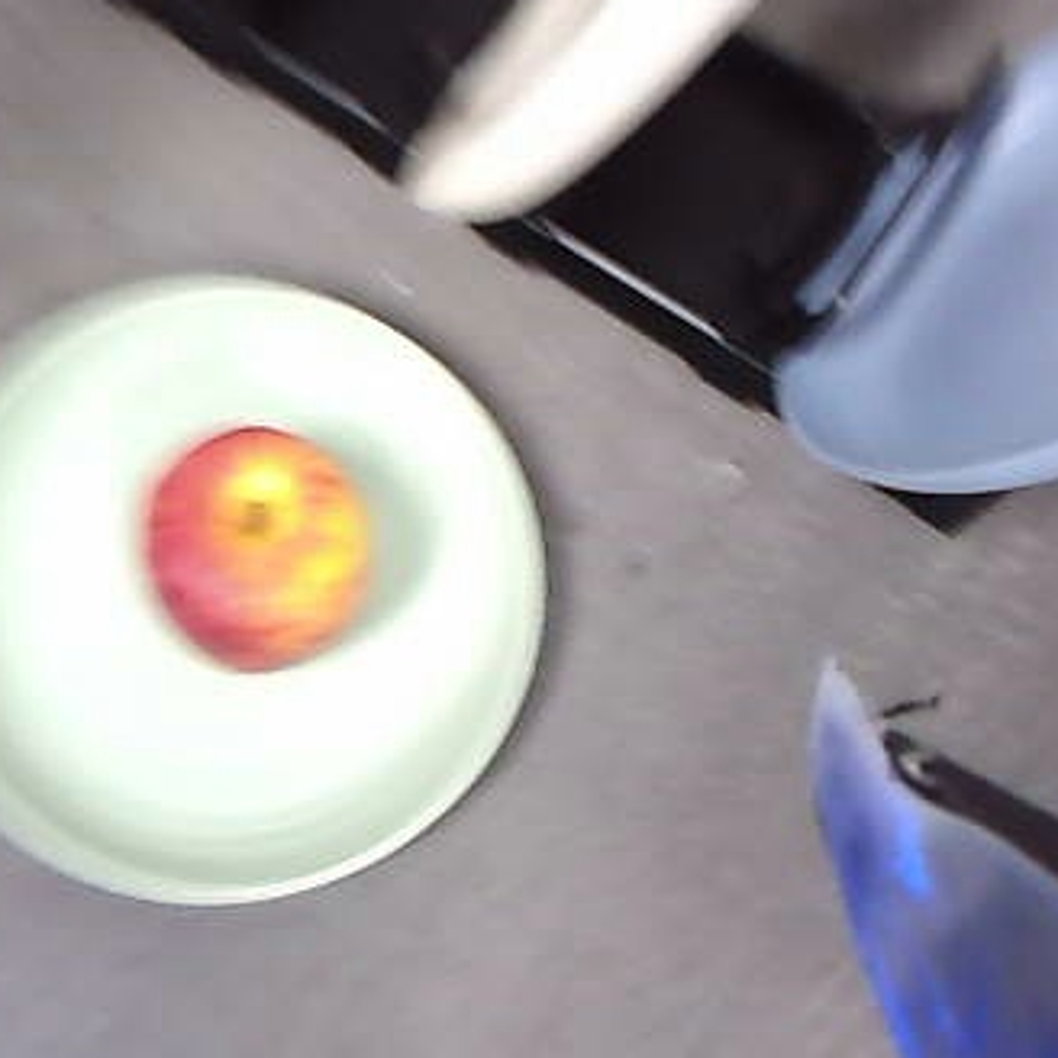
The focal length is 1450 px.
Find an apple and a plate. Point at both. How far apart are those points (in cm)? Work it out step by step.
Apple: at (256, 546), depth: about 41.2 cm
Plate: at (27, 627), depth: about 46.9 cm
Offset in the image plane: about 8.3 cm
Depth offset = 46.9 - 41.2 = 5.7 cm
Total distance = sqrt(offset in the image plane^2 + depth offset^2) = sqrt(8.3^2 + 5.7^2) = 10.1 cm
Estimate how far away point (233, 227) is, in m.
0.520
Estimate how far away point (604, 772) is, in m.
0.461
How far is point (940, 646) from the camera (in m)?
0.470
